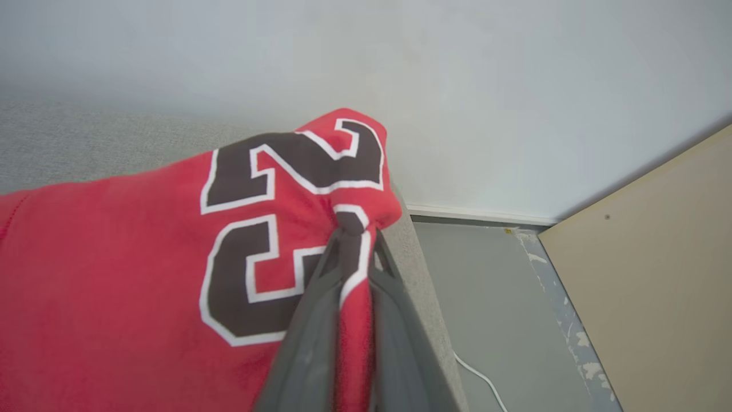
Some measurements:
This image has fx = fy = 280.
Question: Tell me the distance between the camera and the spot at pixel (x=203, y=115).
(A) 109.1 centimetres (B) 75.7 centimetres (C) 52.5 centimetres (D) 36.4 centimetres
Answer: D

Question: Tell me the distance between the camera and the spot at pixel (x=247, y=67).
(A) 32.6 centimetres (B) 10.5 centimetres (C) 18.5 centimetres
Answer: A

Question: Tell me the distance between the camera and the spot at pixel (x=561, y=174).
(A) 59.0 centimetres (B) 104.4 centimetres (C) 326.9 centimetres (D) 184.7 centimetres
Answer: A

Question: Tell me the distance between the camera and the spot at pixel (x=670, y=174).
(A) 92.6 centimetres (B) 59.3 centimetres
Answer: B

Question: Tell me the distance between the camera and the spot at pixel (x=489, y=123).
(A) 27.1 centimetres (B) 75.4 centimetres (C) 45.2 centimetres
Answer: C

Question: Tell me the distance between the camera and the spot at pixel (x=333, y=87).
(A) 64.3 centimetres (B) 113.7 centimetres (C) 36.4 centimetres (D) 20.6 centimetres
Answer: C

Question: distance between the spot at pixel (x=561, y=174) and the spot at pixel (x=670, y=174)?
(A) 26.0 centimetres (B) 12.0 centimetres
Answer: A

